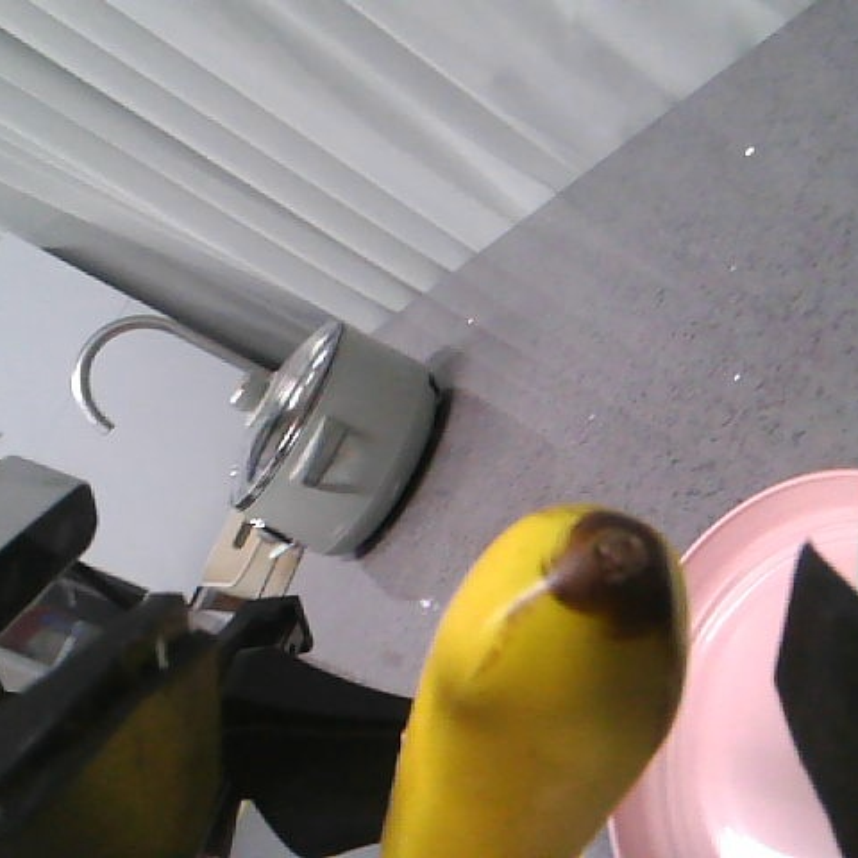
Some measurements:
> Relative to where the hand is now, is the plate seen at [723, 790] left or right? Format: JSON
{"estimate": "right"}
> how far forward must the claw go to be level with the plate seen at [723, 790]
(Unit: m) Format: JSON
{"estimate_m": 0.190}
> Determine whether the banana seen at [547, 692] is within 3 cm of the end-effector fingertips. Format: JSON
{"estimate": true}
